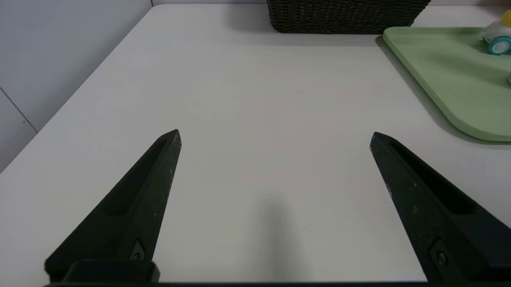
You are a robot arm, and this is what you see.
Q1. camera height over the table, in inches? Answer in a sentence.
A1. It's 7.0 inches up.

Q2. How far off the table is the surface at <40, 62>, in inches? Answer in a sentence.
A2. Its height is 1.7 inches.

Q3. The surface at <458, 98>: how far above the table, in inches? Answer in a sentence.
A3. It's 0.0 inches up.

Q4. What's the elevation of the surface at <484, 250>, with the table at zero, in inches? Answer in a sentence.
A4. Its height is 4.5 inches.

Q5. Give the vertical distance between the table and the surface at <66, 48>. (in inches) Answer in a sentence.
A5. It's 1.5 inches up.

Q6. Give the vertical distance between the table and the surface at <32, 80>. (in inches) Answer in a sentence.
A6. It's 1.3 inches up.

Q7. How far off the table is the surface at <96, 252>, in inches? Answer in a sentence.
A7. It's 4.5 inches up.

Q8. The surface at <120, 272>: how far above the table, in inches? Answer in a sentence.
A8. It's 4.6 inches up.

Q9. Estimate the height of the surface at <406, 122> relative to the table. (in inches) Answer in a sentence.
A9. Its height is 0.0 inches.

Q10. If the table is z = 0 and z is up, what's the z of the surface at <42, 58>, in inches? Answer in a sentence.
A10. It's 1.7 inches up.

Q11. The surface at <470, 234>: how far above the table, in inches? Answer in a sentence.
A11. Its height is 4.4 inches.

